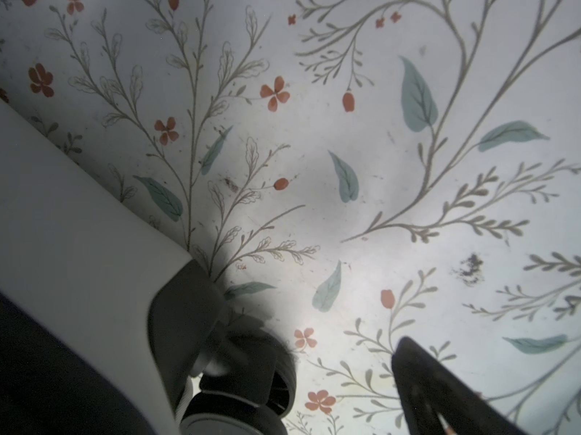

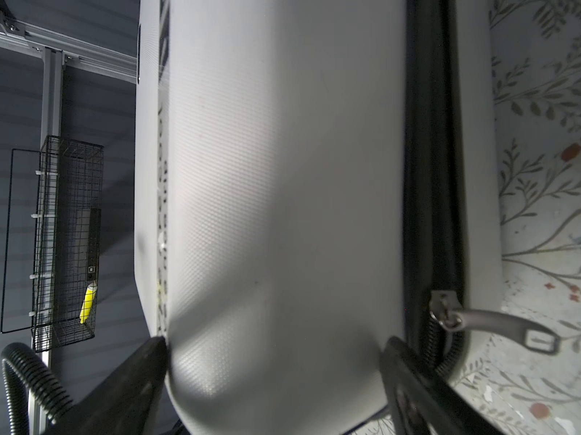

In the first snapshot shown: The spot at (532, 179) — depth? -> 12.0 centimeters
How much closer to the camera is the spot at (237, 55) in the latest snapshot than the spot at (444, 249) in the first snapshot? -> 6.5 centimeters
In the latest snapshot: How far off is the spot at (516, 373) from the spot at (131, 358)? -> 23.2 centimeters
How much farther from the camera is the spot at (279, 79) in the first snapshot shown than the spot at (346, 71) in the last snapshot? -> 4.7 centimeters
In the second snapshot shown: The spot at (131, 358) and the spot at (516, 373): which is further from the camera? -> the spot at (516, 373)
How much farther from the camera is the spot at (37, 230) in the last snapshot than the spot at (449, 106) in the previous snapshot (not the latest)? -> 38.8 centimeters
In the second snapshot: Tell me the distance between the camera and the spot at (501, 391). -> 18.2 centimeters
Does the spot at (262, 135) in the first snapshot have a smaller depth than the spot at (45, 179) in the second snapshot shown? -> yes
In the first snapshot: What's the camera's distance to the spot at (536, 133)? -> 11.5 centimeters
